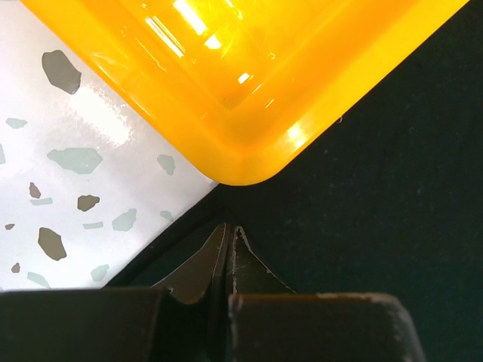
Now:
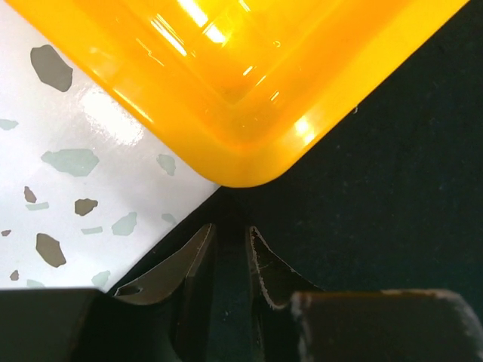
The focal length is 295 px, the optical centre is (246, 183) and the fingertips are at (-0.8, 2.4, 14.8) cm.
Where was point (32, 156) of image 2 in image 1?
[38, 154]
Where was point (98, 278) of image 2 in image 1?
[97, 272]
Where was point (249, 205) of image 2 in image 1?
[242, 204]
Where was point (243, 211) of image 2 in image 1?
[237, 210]
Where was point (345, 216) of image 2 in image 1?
[331, 215]
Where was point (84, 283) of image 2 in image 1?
[84, 277]
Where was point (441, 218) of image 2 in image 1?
[419, 219]
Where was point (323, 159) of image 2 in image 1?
[311, 162]
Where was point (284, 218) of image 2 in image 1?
[275, 216]
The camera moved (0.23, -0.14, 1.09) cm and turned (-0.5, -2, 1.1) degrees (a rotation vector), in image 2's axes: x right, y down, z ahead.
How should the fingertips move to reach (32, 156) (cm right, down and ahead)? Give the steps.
Match in image 1: (38, 154)
Lens distortion: small
Corrected for the turn = (38, 154) rotated by (0.5, 2, -1.1) degrees = (52, 156)
Shift in x = 52 - 32 = 20 px
Pixels from centre = 52 - 246 = -194 px
Depth = (focal length · move right - pixels from centre · move ahead) / shift = (295 · 0.23 - (-194) · 1.09) / 20 = (67.85 - (-211.46)) / 20 = 279.31 / 20 = 14.0 cm
Right of the camera = (x - centre x) · depth / focal length = (32 - 246) · 14.0 / 295 = -10.2 cm
Down from the camera = (y - centre y) · depth / focal length = (156 - 183) · 14.0 / 295 = -1.3 cm
Offset = (right, down, depth) - fingertips = (-10.2, -1.3, 14.0) - (-0.8, 2.4, 14.8) = (-9.4, -3.7, -0.8) cm
Between the fingers? no
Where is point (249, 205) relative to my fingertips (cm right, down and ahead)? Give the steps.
Match in image 1: (242, 204)
Lens distortion: small
Corrected for the turn = (242, 204) rotated by (0.5, 2, -1.1) degrees = (253, 201)
Shift in x = 253 - 249 = 4 px, too small to triangulate
Depth by eye ≈ 15.5 cm
Right of the camera = (x - centre x) · depth / focal length = (249 - 246) · 15.5 / 295 = 0.2 cm
Down from the camera = (y - centre y) · depth / focal length = (205 - 183) · 15.5 / 295 = 1.2 cm
Offset = (right, down, depth) - fingertips = (0.2, 1.2, 15.5) - (-0.8, 2.4, 14.8) = (1.0, -1.2, 0.7) cm
Between the fingers? maybe
